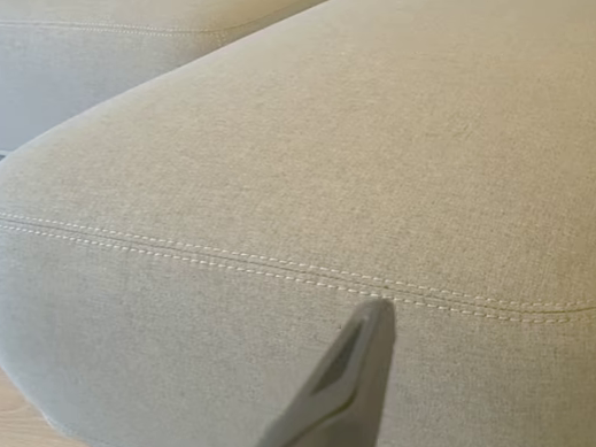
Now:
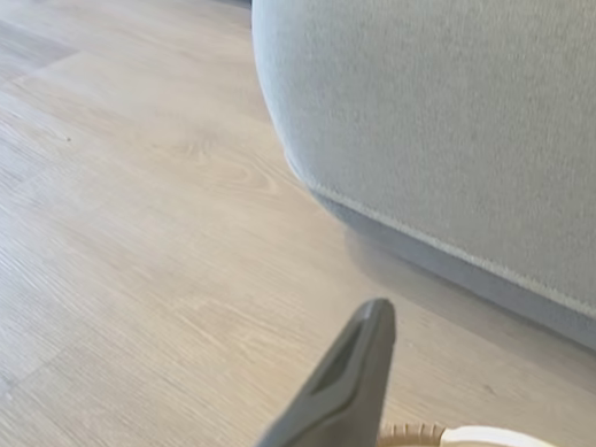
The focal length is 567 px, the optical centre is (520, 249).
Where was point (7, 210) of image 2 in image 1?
out of view
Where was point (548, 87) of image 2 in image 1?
[228, 352]
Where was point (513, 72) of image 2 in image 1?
[195, 341]
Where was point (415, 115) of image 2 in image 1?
[126, 377]
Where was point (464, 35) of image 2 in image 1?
[143, 310]
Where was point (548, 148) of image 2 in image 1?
[248, 399]
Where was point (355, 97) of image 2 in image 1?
[68, 363]
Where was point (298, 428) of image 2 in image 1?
on the gripper
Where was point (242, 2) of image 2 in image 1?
hidden
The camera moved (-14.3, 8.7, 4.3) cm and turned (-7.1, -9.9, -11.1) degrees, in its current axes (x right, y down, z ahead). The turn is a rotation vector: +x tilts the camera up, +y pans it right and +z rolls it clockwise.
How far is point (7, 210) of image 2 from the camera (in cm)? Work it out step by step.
Match in image 1: out of view, so can't triangulate
Estimated depth ≈ 65.6 cm
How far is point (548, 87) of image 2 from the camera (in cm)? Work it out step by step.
Match in image 1: (228, 352)
Lens distortion: small
With the camera's turn undone = (228, 352) rotated by (7.1, 9.9, 11.1) degrees = (338, 232)
Shift in x = 338 - 548 = -210 px
Pixels from centre = 338 - 520 = -182 px
Depth = (focal length × move right - pixels from centre × move ahead) / shift = (567 × (-14.3) - (-182) × 4.3) / (-210) = (-8108.1 - (-782.6)) / (-210) = -7325.5 / (-210) = 34.9 cm
